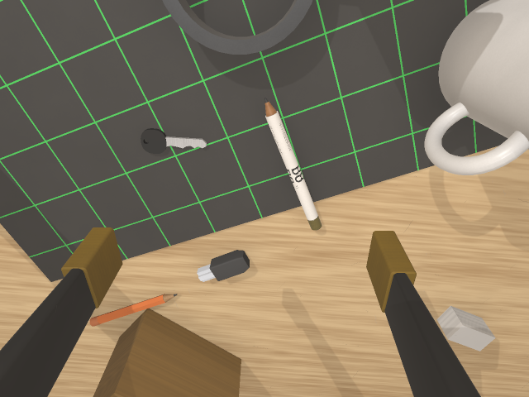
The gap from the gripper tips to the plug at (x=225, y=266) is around 166 millimeters.
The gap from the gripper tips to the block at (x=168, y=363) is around 233 millimeters.
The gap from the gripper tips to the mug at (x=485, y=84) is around 157 millimeters.
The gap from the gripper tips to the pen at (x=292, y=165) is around 127 millimeters.
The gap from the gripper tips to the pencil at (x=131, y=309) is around 245 millimeters.
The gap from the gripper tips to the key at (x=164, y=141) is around 145 millimeters.
